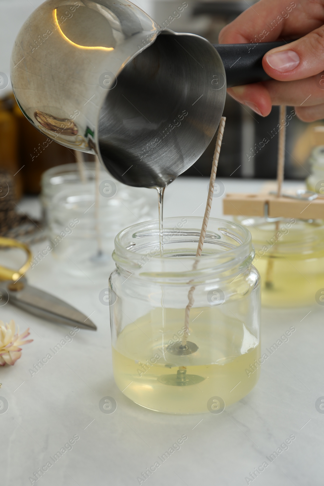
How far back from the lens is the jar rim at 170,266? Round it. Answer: Around 0.30 metres
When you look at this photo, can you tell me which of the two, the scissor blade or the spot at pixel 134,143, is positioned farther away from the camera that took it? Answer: The scissor blade
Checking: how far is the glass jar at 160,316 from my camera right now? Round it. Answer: Around 0.33 metres
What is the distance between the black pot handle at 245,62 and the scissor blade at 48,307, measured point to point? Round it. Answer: Around 0.17 metres
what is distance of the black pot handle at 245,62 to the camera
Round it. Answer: Around 0.34 metres
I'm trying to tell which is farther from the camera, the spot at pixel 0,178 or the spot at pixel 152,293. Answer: The spot at pixel 0,178
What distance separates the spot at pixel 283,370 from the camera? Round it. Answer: Around 0.34 metres
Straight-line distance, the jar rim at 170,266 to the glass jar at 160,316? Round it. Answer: Around 0.04 metres
